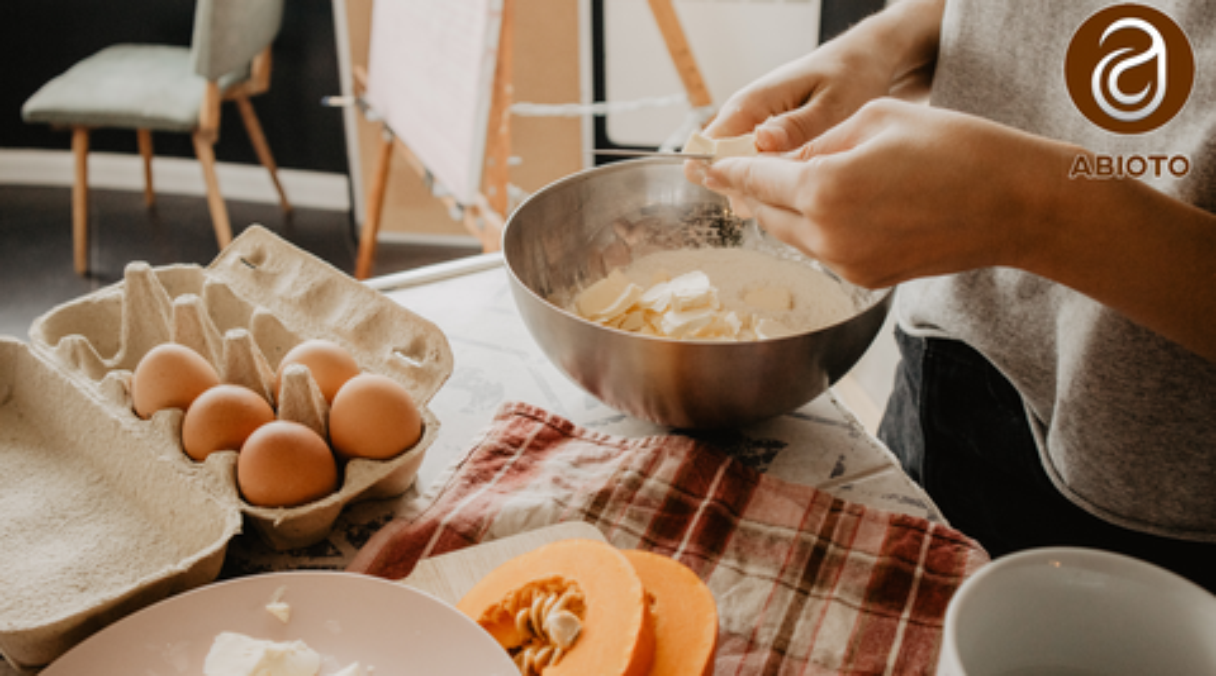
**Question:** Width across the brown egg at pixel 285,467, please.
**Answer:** The true width of the brown egg at pixel 285,467 is 4.3 cm.

